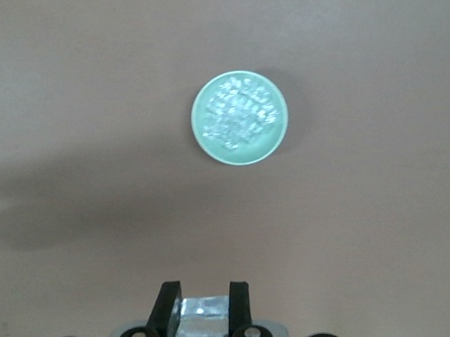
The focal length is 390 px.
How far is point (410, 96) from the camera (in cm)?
58.2
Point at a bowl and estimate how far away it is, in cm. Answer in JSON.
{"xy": [240, 117], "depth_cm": 57.4}
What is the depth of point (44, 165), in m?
0.639
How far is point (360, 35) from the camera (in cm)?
56.6
